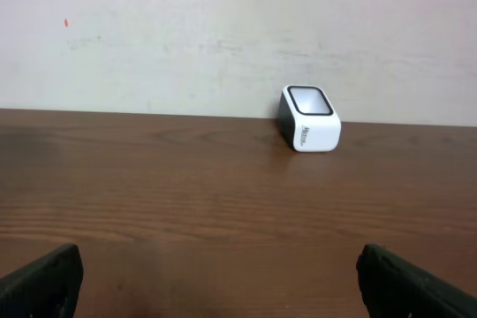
> left or right of the gripper, the scanner at pixel <309, 118>?
Right!
> At what distance from the camera does the scanner at pixel <309, 118> appear? I need it in mm.
About 483 mm.
